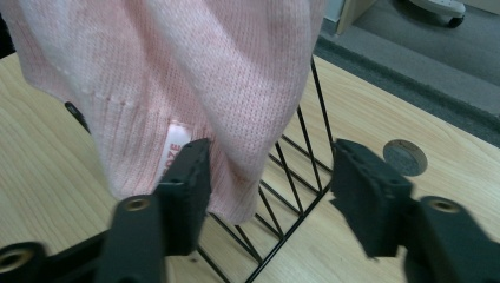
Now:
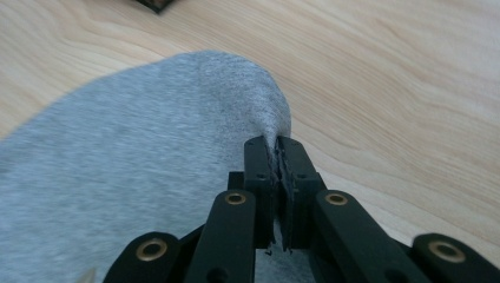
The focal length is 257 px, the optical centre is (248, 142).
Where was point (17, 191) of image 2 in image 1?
out of view
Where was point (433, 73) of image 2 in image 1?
out of view
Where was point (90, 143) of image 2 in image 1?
out of view
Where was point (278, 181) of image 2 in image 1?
on the gripper
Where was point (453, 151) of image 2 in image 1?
out of view
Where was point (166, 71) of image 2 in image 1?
out of view
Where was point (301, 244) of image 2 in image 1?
on the gripper
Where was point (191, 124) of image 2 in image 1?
out of view
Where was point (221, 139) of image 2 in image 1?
out of view
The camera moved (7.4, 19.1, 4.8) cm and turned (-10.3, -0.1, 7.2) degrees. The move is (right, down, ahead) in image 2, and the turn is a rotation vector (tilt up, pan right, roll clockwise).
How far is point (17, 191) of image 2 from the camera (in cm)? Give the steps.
Same point in image 1: out of view, so can't triangulate
Estimated depth ≈ 14.3 cm
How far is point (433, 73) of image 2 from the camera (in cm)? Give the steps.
Same point in image 1: out of view, so can't triangulate
Estimated depth ≈ 16.1 cm
